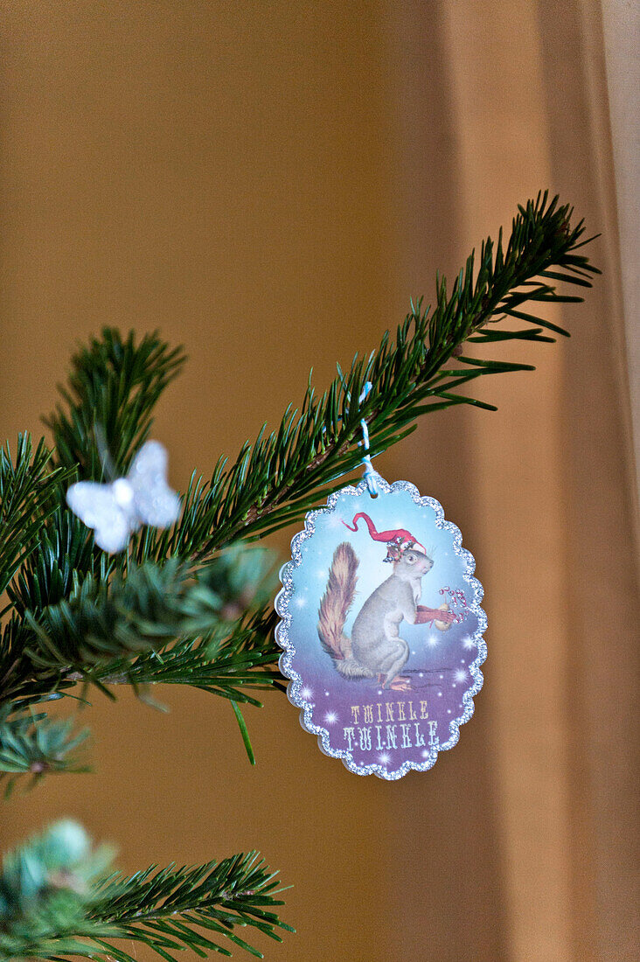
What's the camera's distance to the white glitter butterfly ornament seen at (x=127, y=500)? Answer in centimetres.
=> 27.2 cm
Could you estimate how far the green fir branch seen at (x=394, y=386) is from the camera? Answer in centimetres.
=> 33.6 cm
